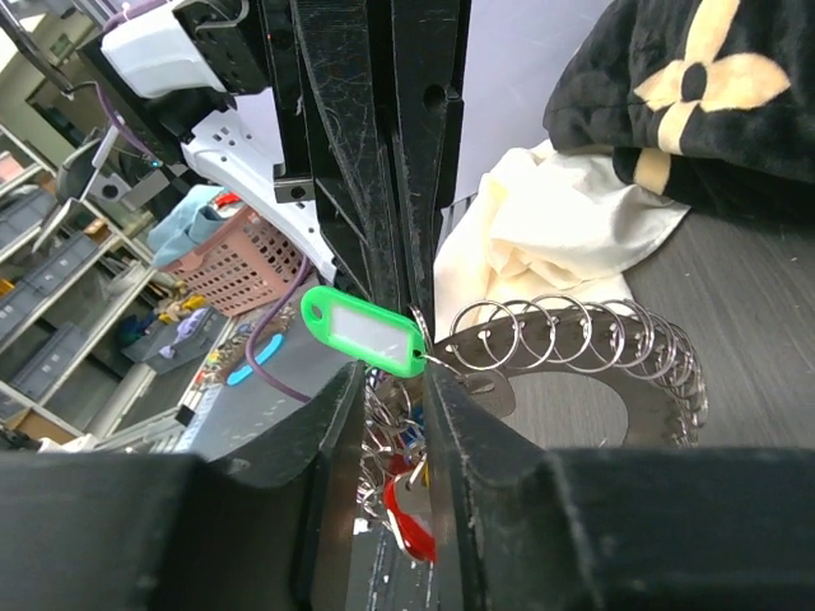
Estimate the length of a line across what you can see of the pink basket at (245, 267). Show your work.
True size ≈ 16.5 cm
Edges: (211, 236), (262, 305)
Size in the image = √((262 − 211)² + (305 − 236)²) = 86 px
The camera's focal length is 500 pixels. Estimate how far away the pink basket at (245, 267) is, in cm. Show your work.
Depth = focal length × true size ÷ size in the image = 500 × 16.5 ÷ 86 = 95.9 cm
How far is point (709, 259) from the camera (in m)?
0.427
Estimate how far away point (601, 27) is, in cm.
46.9
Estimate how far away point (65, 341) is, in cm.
347.7
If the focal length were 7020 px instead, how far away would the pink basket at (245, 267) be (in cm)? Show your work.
Depth = focal length × true size ÷ size in the image = 7020 × 16.5 ÷ 86 = 1346.9 cm
